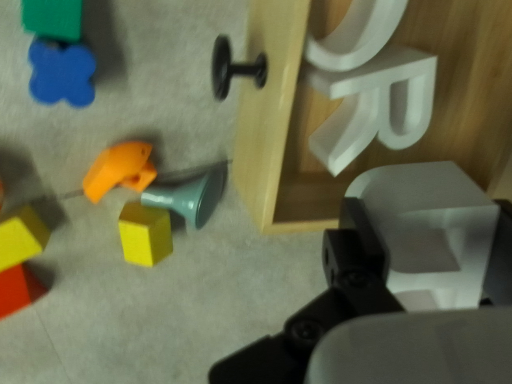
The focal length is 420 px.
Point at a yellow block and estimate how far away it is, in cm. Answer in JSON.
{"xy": [145, 233], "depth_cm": 33.1}
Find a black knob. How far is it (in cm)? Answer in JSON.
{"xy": [221, 68], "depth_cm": 20.0}
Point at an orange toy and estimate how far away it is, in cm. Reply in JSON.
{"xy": [119, 169], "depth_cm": 30.9}
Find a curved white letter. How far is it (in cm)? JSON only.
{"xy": [356, 39], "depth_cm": 22.1}
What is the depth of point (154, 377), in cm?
47.5
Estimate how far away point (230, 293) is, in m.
0.451
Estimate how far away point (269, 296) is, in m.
0.473
